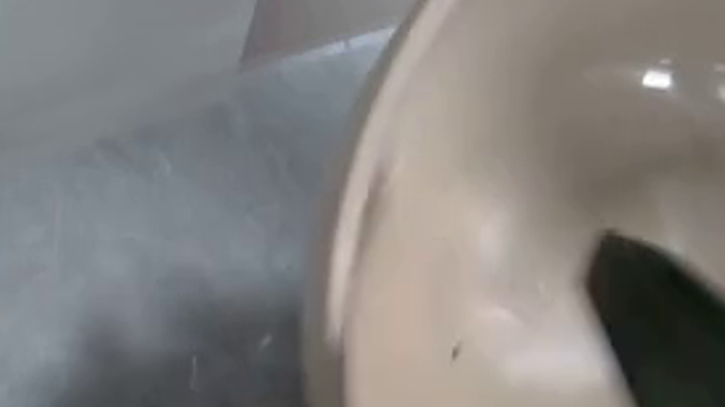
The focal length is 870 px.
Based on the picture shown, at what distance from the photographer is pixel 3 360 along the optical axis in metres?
0.66

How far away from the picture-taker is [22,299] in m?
0.67

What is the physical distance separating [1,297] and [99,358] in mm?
94

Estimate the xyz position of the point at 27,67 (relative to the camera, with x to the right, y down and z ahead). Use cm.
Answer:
(-16.2, -6.7, 40.7)

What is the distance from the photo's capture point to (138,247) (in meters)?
0.70

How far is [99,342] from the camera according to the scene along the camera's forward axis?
682 millimetres

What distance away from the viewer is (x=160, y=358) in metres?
0.69

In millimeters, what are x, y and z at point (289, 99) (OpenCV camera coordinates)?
(-64, -88, 746)

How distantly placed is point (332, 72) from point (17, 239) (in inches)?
11.81

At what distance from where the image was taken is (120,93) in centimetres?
52.4

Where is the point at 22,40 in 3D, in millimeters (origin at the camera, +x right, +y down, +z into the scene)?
(-148, -72, 368)

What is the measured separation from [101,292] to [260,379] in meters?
0.15

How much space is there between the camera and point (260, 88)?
29.25 inches

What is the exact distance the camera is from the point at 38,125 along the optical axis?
1.735 ft

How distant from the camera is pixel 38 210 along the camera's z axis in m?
0.68
